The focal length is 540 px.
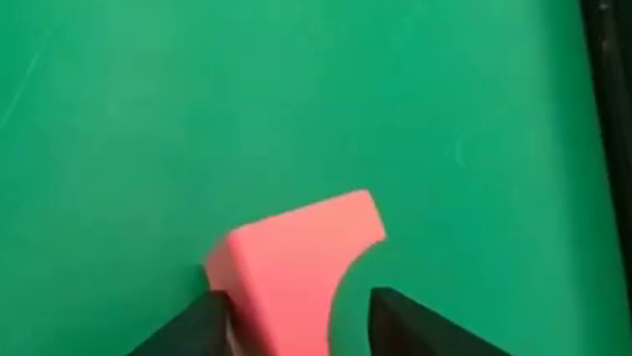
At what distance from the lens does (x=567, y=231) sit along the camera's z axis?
147 mm

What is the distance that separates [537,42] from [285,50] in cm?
7.4

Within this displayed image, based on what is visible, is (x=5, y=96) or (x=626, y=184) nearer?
(x=5, y=96)

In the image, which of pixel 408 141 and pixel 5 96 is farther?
pixel 408 141

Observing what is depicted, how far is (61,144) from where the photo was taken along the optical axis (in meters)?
0.110

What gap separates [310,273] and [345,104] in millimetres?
52

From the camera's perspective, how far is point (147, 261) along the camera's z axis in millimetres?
110

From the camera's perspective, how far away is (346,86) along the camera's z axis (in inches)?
5.42

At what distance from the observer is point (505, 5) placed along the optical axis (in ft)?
0.531

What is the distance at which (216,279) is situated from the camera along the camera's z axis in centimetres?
10.7

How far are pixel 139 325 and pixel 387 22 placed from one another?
98 millimetres

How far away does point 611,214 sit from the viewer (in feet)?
0.505

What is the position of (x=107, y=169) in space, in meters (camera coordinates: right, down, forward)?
(-0.045, -0.002, 0.112)

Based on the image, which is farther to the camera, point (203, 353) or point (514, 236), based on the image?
point (514, 236)

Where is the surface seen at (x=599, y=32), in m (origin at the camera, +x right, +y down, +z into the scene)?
(0.080, -0.041, 0.169)

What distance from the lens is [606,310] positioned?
145 mm
